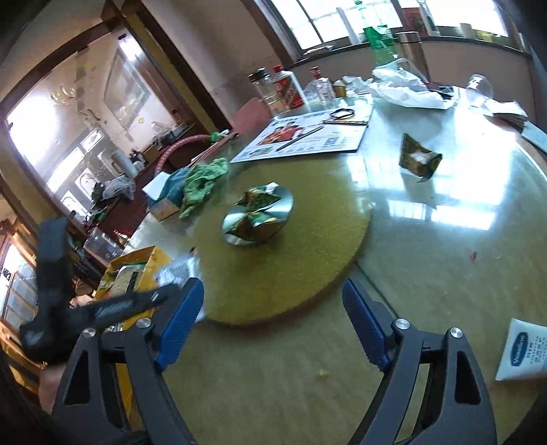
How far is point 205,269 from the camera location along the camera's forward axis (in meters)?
0.293

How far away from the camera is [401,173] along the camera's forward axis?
0.232 metres

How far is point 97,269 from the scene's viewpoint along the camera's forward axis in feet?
3.379

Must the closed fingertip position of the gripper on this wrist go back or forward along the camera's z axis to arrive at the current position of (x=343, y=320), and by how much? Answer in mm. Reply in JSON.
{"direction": "forward", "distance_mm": 46}

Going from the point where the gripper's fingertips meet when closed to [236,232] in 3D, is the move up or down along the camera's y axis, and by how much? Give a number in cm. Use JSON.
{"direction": "up", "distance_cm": 2.8}

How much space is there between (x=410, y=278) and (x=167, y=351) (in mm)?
200

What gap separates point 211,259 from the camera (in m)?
0.300

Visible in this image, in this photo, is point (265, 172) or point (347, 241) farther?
point (265, 172)

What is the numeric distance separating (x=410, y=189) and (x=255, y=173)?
0.286 meters

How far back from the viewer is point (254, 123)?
669mm

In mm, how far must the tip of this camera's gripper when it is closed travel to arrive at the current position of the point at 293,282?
90

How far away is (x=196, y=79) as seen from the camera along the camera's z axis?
1.385 m

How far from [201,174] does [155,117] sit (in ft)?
4.608

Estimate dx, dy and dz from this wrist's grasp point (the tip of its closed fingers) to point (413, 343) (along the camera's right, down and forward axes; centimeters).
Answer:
(5.4, 0.9, -7.2)

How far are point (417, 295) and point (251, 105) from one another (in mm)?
712

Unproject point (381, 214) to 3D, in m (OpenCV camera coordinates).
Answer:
(0.126, -0.013, 0.217)

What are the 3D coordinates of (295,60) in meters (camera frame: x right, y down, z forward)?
(0.173, -1.189, 1.161)

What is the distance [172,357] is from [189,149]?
1659mm

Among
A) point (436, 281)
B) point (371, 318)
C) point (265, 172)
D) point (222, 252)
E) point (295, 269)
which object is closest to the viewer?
point (371, 318)

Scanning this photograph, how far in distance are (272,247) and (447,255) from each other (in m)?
0.202

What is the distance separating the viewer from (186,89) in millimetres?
1402

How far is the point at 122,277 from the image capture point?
0.278 m

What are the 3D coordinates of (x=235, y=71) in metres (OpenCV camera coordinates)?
(-0.304, -1.309, 1.424)

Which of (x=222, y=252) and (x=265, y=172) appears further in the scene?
(x=265, y=172)

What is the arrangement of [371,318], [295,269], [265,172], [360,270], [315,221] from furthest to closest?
1. [265,172]
2. [315,221]
3. [295,269]
4. [360,270]
5. [371,318]

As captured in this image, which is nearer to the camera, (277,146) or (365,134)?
(365,134)

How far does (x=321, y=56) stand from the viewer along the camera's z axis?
103.4 cm
